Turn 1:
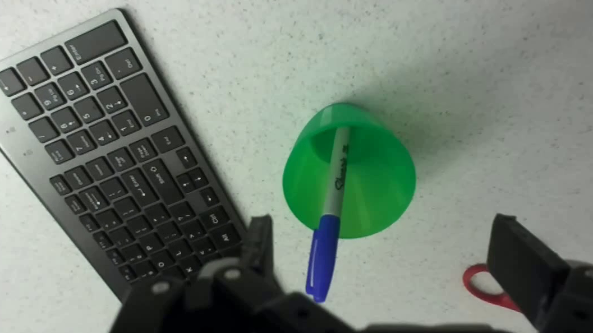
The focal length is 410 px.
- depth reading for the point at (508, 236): 14 cm
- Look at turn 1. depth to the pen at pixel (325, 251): 23 cm
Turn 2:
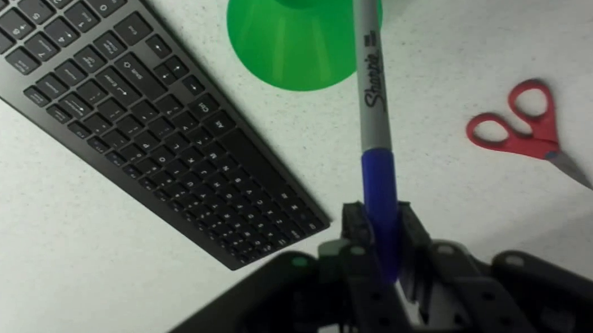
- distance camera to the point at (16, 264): 50 cm
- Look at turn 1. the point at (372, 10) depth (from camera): 27 cm
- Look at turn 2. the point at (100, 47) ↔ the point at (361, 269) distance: 26 cm
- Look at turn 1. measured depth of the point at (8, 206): 36 cm
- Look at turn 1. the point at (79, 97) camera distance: 30 cm
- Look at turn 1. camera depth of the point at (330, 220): 24 cm
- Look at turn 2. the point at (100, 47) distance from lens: 30 cm
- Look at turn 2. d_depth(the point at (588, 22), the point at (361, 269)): 18 cm
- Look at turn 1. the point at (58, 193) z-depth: 33 cm
